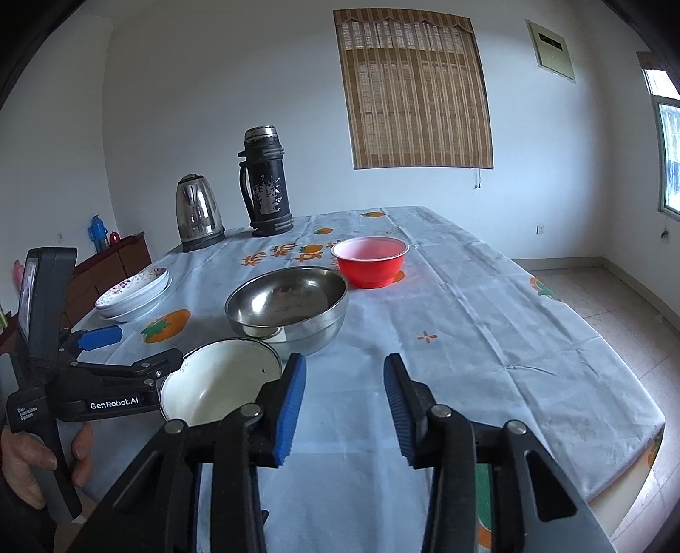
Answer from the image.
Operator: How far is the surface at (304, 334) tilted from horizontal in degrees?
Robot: 78°
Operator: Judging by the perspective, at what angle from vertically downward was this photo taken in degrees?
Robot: 66°
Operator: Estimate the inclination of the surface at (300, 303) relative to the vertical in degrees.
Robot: 66°
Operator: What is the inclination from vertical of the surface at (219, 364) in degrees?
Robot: 15°
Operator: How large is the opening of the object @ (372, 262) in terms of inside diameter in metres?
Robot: 0.11m
